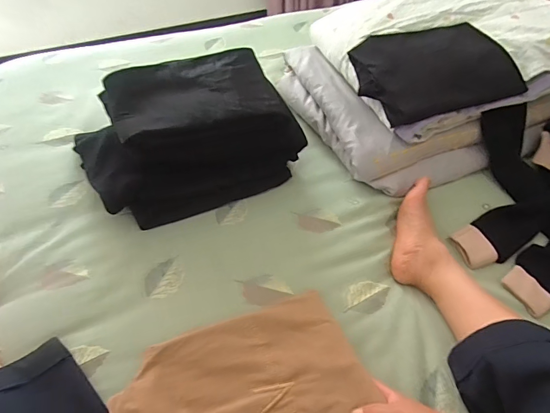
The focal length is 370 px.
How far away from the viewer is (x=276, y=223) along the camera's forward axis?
729 mm

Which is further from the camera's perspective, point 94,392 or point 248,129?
point 248,129

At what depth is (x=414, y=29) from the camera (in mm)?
871

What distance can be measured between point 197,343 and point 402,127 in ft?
1.831

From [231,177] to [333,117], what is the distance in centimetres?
27.0

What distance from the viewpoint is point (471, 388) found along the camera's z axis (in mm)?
524

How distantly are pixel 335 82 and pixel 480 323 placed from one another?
61.0 cm

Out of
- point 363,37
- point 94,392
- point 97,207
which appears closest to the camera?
point 94,392

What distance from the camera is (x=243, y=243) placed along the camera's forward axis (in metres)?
0.701

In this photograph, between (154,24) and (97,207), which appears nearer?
(97,207)

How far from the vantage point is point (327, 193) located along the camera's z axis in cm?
78.2

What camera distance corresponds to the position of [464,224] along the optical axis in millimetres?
730

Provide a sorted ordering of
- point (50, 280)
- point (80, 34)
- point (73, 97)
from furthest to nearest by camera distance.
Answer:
1. point (80, 34)
2. point (73, 97)
3. point (50, 280)

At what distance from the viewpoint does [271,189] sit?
0.814 meters

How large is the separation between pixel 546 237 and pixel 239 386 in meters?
0.662

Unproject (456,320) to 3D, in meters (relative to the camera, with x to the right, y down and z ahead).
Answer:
(0.300, 0.188, 0.608)

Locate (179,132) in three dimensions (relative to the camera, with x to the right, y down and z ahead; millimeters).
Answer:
(-165, -129, 637)

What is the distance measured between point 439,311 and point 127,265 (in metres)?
0.554

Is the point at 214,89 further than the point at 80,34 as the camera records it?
No

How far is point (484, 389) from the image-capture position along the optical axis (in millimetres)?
504

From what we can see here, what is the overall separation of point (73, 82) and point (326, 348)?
1.002m

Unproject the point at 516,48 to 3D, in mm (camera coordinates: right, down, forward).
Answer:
(516, -338, 786)

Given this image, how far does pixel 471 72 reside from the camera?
781 mm
